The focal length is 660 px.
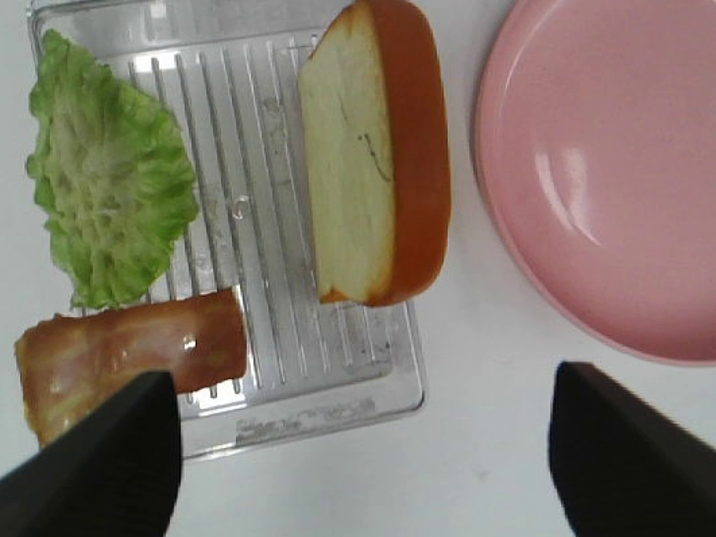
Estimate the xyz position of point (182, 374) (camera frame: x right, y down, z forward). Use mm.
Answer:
(-81, 49, 310)

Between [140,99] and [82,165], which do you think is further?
[140,99]

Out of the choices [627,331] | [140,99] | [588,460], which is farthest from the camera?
[627,331]

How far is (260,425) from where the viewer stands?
0.970 ft

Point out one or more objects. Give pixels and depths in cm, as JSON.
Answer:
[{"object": "bread", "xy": [372, 149], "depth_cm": 20.4}]

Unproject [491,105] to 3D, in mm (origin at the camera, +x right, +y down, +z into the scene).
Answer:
(63, -77, 313)

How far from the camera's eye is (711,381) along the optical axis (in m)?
0.345

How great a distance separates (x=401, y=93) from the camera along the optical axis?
0.186 m

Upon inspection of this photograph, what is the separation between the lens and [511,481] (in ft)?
1.094

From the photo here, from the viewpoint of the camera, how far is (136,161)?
308 mm

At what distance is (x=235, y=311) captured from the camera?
1.031ft

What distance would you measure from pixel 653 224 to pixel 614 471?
0.268 meters

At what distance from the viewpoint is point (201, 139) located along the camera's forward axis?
0.316 m

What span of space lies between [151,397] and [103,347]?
0.181 metres

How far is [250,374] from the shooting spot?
1.047 ft

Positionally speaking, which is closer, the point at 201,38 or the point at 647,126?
the point at 201,38

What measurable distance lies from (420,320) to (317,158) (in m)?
0.097

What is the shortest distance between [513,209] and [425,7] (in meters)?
0.110
